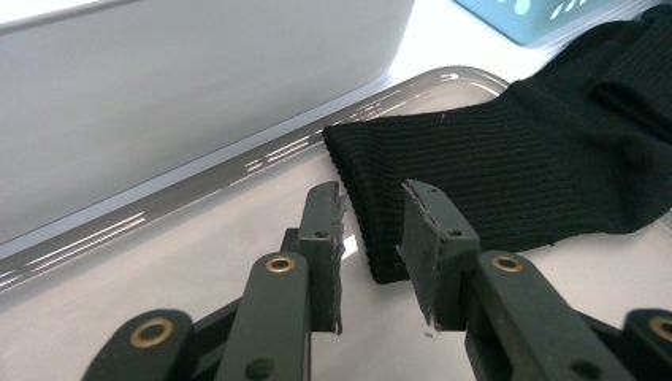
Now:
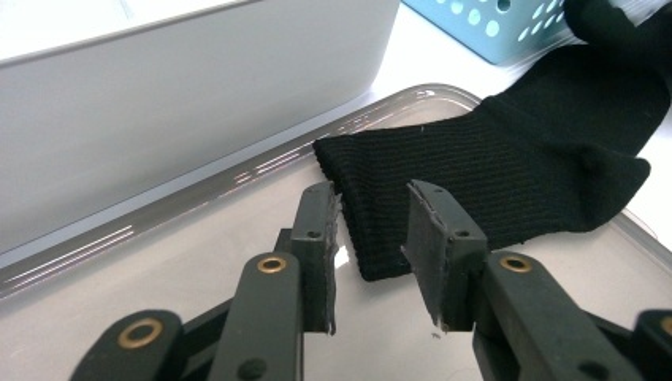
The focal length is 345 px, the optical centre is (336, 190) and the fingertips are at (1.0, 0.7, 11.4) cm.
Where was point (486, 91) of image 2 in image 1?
[513, 75]
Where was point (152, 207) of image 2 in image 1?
[160, 195]
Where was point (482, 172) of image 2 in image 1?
[509, 164]
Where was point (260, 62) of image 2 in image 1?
[269, 40]
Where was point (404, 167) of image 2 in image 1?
[422, 158]
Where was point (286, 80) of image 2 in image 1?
[296, 60]
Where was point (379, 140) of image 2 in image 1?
[395, 128]
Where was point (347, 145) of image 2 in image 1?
[360, 133]
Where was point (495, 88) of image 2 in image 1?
[525, 70]
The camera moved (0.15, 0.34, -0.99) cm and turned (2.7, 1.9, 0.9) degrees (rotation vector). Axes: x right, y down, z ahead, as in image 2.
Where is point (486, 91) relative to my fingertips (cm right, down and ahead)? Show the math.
In image 1: (513, 75)
Lens distortion: small
With the camera's turn undone = (513, 75) rotated by (-2.7, -1.9, -0.9) degrees = (495, 92)
Shift in x = 495 − 486 = 9 px, too small to triangulate
Depth by eye ≈ 21.8 cm
Right of the camera = (x − centre x) × depth ÷ focal length = (486 − 336) × 21.8 ÷ 345 = 9.5 cm
Down from the camera = (y − centre y) × depth ÷ focal length = (91 − 190) × 21.8 ÷ 345 = -6.3 cm
From the fingertips = (right, down, depth) − fingertips = (9.5, -6.3, 21.8) − (1.0, 0.7, 11.4) = (8.5, -7.0, 10.4) cm
Between the fingers? no
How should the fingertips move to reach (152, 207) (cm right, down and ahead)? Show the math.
In image 1: (160, 195)
Lens distortion: small
With the camera's turn undone = (160, 195) rotated by (-2.7, -1.9, -0.9) degrees = (145, 214)
Shift in x = 145 − 152 = -7 px, too small to triangulate
Depth by eye ≈ 14.9 cm
Right of the camera = (x − centre x) × depth ÷ focal length = (152 − 336) × 14.9 ÷ 345 = -7.9 cm
Down from the camera = (y − centre y) × depth ÷ focal length = (207 − 190) × 14.9 ÷ 345 = 0.7 cm
From the fingertips = (right, down, depth) − fingertips = (-7.9, 0.7, 14.9) − (1.0, 0.7, 11.4) = (-8.9, 0.0, 3.5) cm
Between the fingers? no
